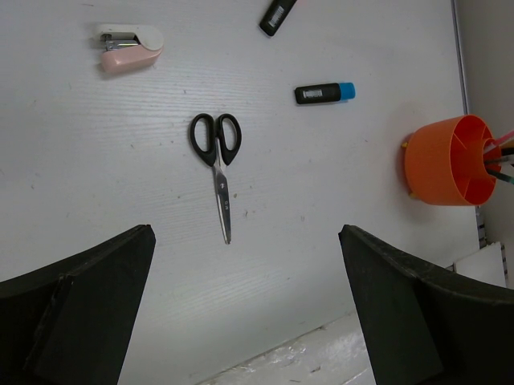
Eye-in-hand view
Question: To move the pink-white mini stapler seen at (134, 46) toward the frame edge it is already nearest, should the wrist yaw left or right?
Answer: Right.

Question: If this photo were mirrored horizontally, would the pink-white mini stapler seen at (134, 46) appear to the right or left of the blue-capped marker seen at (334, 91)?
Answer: Right.

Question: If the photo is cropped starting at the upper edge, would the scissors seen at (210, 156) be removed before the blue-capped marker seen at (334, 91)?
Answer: No.

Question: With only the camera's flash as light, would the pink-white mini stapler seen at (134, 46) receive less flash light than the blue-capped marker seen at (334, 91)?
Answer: No.

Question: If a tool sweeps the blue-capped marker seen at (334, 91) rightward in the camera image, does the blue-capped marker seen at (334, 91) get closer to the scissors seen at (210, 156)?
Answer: No.

